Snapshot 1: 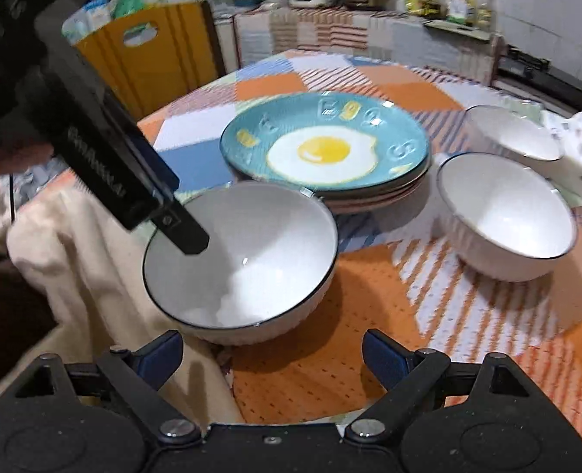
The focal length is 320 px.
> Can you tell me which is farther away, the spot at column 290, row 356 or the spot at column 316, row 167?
spot at column 316, row 167
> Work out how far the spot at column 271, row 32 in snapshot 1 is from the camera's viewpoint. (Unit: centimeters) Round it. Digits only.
147
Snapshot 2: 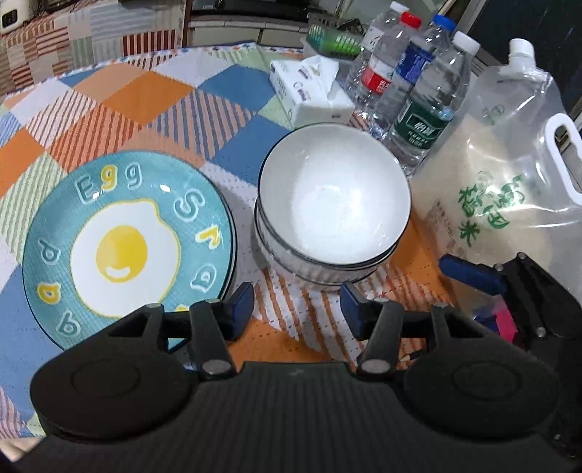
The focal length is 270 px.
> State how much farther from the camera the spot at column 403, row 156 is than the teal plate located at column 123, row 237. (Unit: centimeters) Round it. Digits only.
14
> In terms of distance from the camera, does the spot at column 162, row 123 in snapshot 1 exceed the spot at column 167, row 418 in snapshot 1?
Yes
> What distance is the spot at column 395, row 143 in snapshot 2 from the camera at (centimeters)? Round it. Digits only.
34
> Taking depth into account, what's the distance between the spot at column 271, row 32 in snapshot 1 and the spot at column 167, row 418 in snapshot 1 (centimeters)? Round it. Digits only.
180
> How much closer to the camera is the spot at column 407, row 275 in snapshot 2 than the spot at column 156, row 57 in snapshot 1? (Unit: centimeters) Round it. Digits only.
38
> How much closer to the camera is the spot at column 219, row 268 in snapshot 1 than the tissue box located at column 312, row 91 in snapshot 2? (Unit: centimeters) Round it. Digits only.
13
